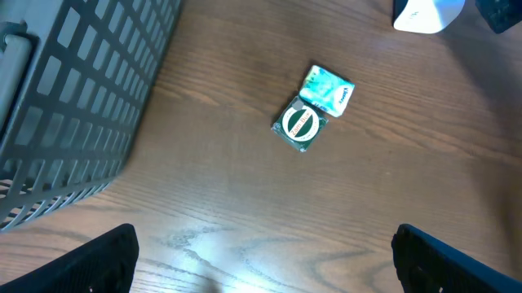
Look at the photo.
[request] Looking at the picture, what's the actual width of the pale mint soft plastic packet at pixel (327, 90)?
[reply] 7.2 cm.
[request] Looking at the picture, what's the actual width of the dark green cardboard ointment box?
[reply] 6.2 cm.
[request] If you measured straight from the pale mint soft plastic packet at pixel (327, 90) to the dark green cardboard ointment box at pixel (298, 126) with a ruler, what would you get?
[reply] 7.0 cm.
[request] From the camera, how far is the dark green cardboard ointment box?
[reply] 40.0 cm.
